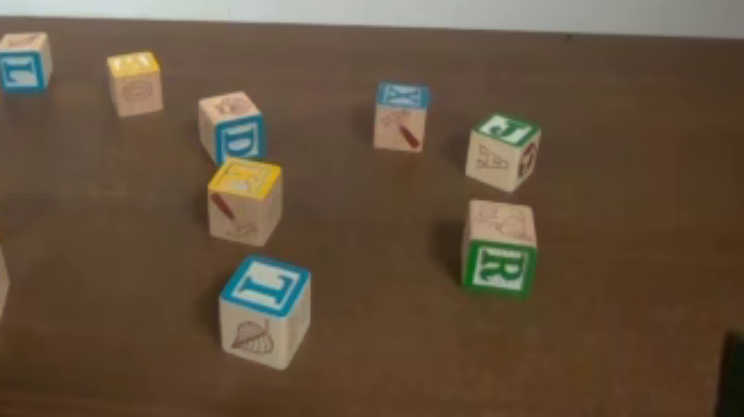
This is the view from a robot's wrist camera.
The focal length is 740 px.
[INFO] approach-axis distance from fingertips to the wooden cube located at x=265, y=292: 18 cm.
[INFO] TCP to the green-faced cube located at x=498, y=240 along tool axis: 21 cm.
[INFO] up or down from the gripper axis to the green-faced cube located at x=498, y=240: Down.
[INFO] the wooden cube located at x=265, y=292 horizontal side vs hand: Left.
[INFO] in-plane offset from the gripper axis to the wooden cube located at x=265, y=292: 1 cm to the left and 13 cm down.
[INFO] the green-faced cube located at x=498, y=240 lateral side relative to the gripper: Right.
